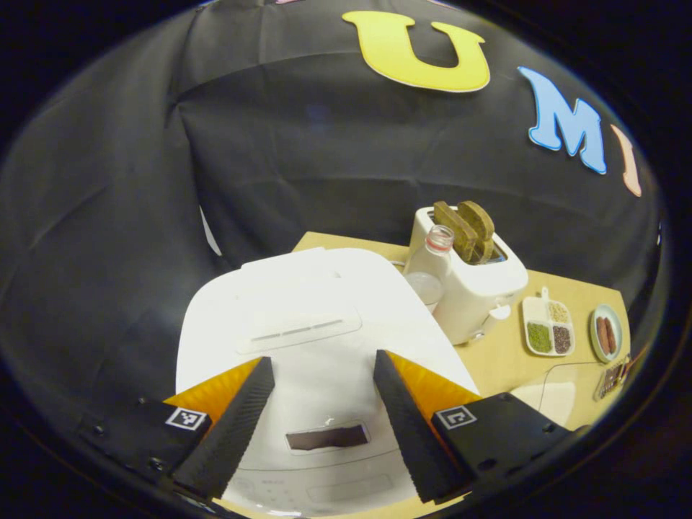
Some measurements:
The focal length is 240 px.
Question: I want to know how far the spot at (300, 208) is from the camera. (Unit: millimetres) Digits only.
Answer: 605

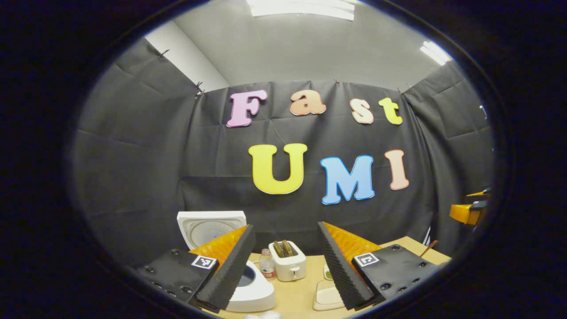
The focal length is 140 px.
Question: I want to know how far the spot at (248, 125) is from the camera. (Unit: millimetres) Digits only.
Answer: 940

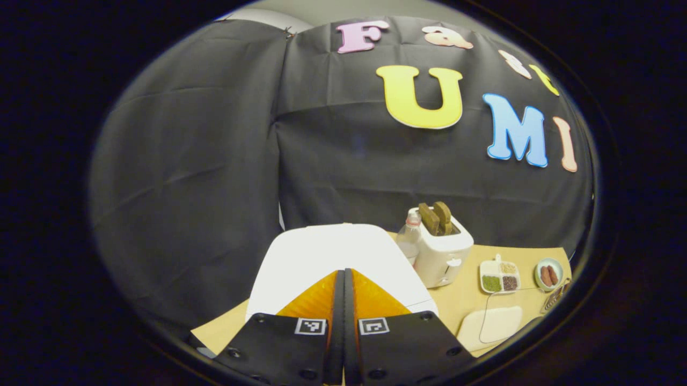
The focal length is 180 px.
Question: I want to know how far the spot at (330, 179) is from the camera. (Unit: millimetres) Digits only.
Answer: 772

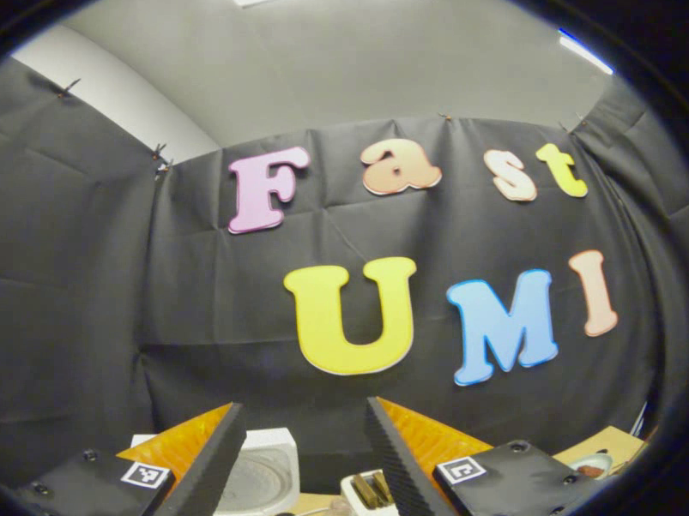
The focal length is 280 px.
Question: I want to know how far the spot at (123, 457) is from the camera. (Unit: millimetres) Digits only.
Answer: 51

